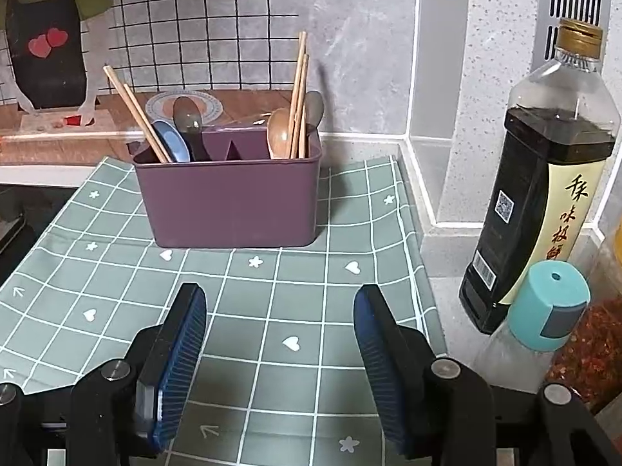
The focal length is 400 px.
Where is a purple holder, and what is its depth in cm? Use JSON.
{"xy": [218, 202], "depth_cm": 39.2}
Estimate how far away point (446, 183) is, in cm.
33.8
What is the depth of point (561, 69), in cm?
20.3
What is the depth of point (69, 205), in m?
0.486
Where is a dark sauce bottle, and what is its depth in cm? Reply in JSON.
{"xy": [562, 121], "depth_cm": 20.6}
